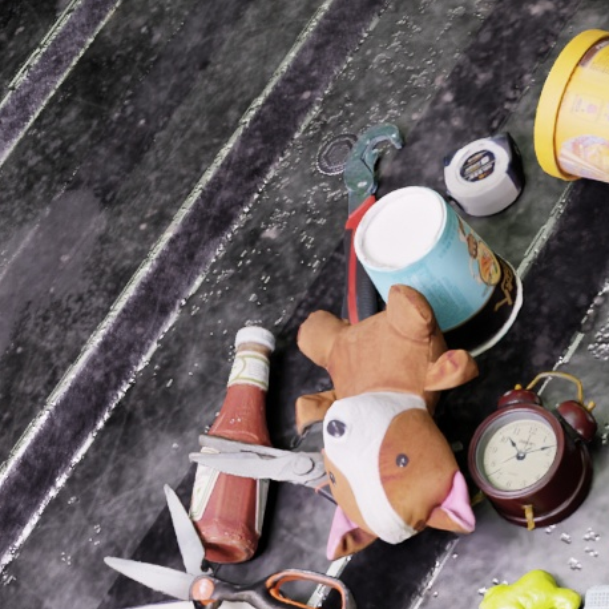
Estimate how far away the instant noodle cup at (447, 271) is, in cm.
97.4
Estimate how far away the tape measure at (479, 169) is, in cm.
105.5
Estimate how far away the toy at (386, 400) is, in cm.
89.8
